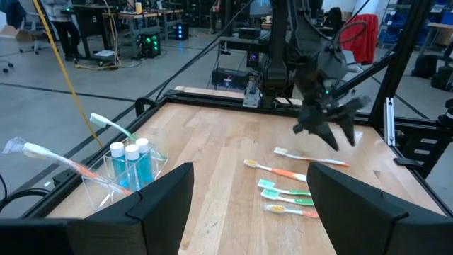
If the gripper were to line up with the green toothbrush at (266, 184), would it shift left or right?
Right
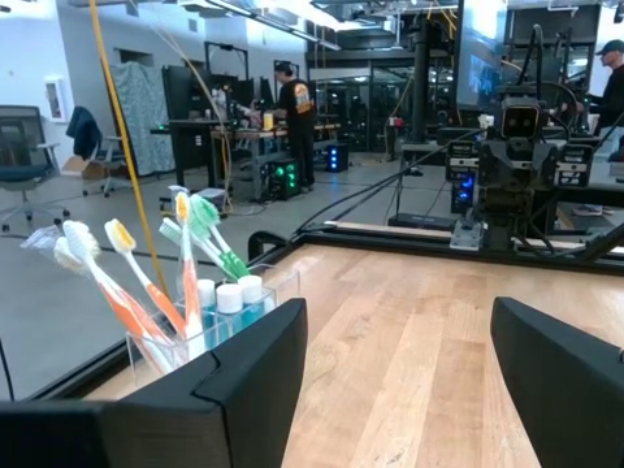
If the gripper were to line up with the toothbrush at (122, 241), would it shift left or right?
Left
